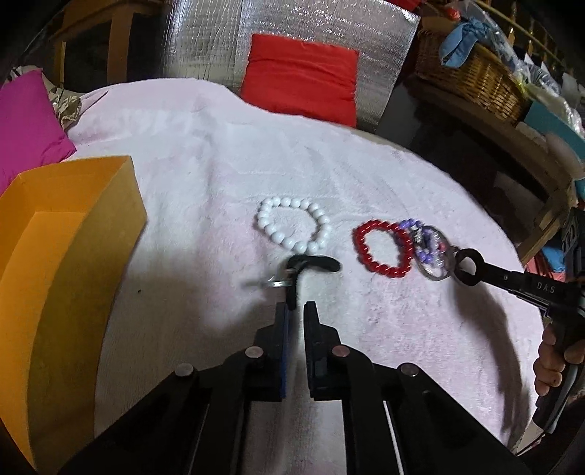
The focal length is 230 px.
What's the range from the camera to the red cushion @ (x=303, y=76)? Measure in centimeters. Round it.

Looks like 57 centimeters.

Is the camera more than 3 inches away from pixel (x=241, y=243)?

Yes

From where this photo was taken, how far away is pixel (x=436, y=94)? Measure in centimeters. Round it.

Close to 53 centimeters.

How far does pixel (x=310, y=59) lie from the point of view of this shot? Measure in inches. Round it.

22 inches from the camera.

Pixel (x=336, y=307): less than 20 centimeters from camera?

Yes

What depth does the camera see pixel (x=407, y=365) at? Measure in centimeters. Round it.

Maybe 6 centimeters.

